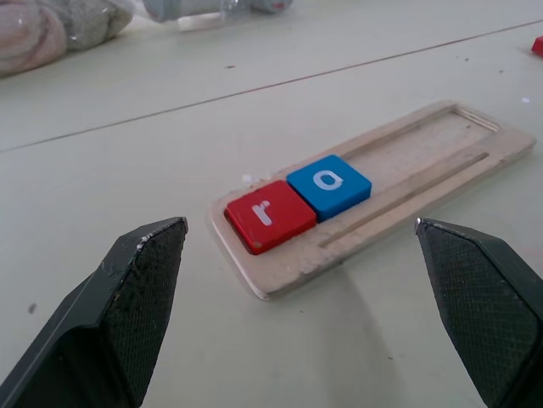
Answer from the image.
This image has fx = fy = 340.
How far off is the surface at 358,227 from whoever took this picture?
14.2 centimeters.
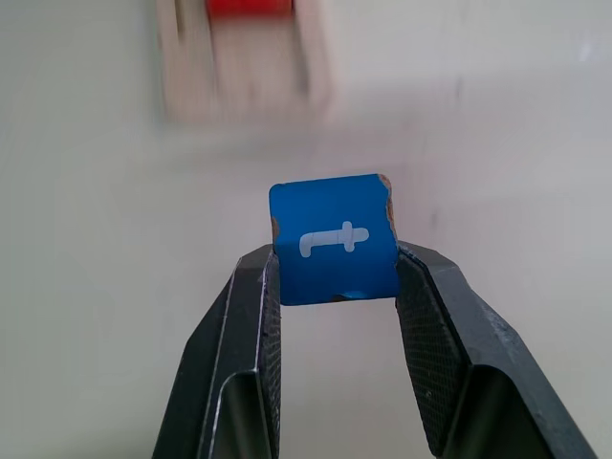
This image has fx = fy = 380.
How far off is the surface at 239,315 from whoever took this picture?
6.8 centimeters.
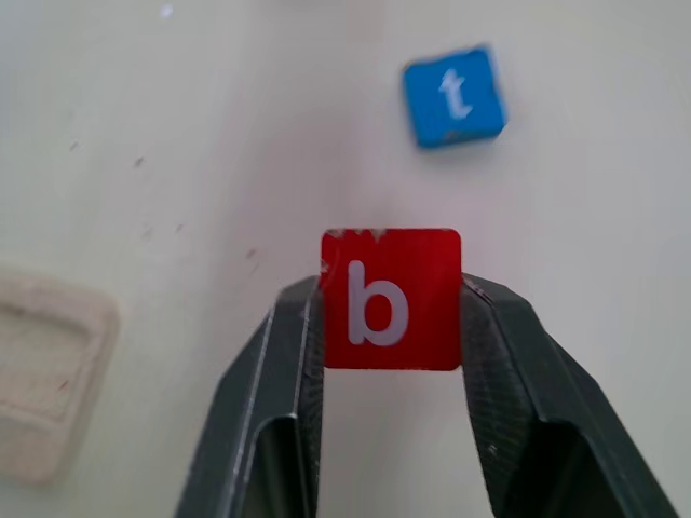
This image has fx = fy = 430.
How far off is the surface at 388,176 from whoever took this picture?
15.5 centimeters.
